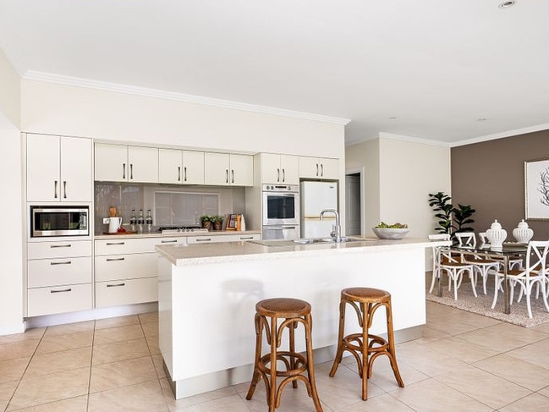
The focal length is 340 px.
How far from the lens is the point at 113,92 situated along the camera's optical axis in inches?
152

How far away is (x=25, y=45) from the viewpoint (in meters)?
2.94

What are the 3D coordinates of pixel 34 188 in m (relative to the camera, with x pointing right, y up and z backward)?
(-2.50, 0.18, -3.52)

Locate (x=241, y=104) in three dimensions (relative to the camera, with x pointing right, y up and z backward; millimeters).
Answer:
(-439, 1352, -4511)

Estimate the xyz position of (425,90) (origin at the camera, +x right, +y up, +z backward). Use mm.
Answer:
(1824, 1394, -4108)

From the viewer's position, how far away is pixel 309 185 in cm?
503

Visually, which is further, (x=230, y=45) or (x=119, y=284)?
(x=119, y=284)

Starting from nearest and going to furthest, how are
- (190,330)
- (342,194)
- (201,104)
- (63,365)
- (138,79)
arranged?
(190,330) → (63,365) → (138,79) → (201,104) → (342,194)

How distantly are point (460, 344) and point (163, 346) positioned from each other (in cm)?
262

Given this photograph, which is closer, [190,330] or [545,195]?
[190,330]

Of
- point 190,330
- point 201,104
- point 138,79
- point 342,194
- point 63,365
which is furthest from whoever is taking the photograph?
point 342,194

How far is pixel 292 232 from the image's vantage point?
4.93m

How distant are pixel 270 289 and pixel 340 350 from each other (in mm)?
687

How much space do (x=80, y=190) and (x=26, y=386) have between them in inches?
78.2

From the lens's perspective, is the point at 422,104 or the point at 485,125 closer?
the point at 422,104

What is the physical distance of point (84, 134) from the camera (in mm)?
3743

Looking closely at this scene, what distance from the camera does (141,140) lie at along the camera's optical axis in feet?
13.1

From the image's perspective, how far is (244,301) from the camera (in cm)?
247

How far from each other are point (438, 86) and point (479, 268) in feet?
10.5

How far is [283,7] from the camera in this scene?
7.86ft

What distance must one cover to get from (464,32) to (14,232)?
14.8ft

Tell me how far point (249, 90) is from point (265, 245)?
2.15 metres

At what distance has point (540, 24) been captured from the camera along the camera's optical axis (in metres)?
2.61
